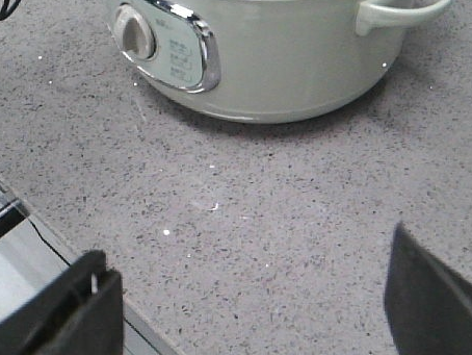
How far should I advance the hand so its fingertips are level with the pot @ (x=242, y=50) in cm? Use a full sentence.
Answer: The along-axis distance from the fingertips to the pot @ (x=242, y=50) works out to 23.2 cm.
Work out how far left or right the pot @ (x=242, y=50) is from the claw. (Unit: cm) Use a full sentence.
Answer: With respect to the gripper tips, the lateral displacement of the pot @ (x=242, y=50) is 0.4 cm left.
